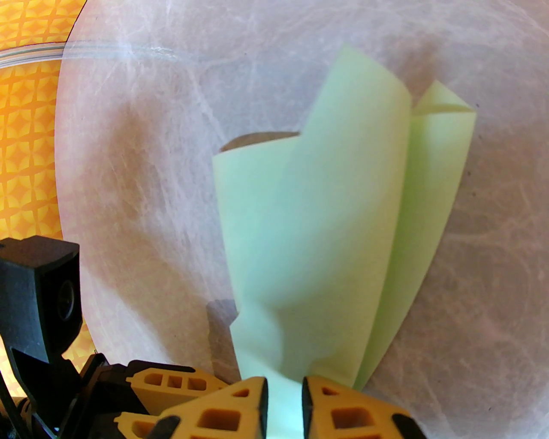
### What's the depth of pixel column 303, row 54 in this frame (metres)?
Roughly 0.070 metres

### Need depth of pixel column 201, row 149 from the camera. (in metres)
Roughly 0.107 metres

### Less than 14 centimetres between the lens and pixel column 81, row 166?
No

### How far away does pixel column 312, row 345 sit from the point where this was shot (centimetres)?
Roughly 9.0 centimetres

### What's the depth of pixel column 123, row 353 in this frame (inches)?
Roughly 11.3 inches

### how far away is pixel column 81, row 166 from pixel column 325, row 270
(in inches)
Roughly 11.3 inches

